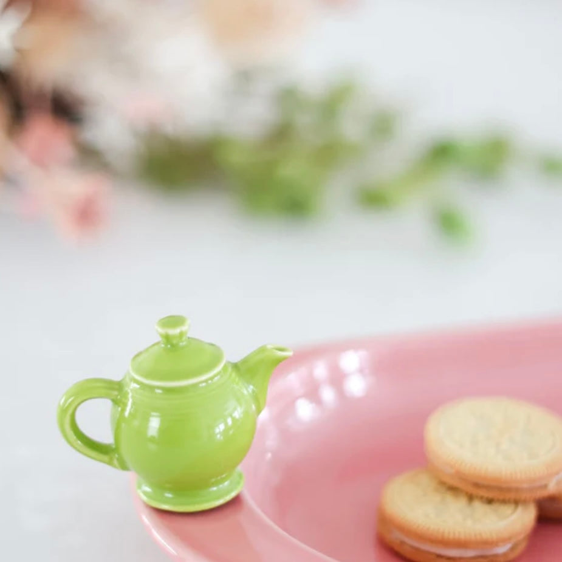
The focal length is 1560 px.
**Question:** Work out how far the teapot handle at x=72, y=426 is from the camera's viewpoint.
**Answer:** 45 cm

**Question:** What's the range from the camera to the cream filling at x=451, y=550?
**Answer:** 46 cm

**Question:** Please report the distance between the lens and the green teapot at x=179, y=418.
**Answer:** 44 cm

